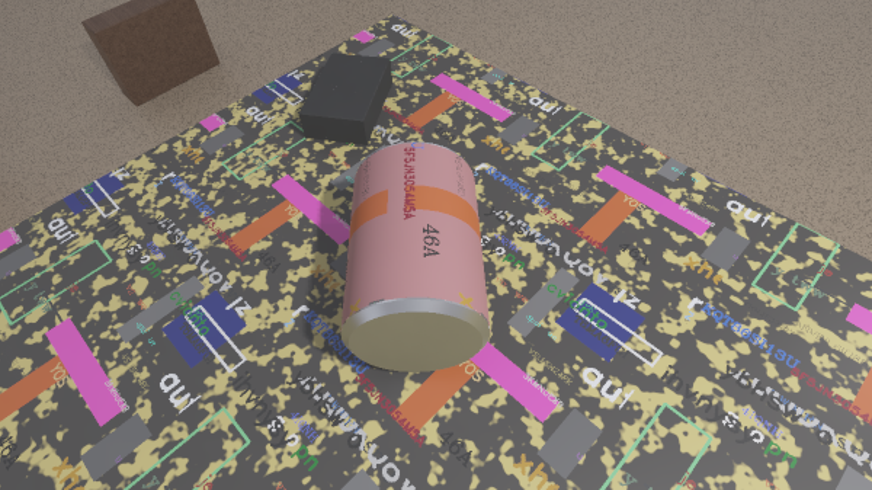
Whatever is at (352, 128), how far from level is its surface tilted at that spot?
about 90 degrees
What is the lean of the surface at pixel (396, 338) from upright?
about 0 degrees
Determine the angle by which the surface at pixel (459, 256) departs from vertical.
about 50 degrees
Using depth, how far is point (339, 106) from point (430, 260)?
about 0.194 m
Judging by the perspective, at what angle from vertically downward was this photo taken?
about 36 degrees
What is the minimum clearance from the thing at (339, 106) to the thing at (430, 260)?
about 0.075 m
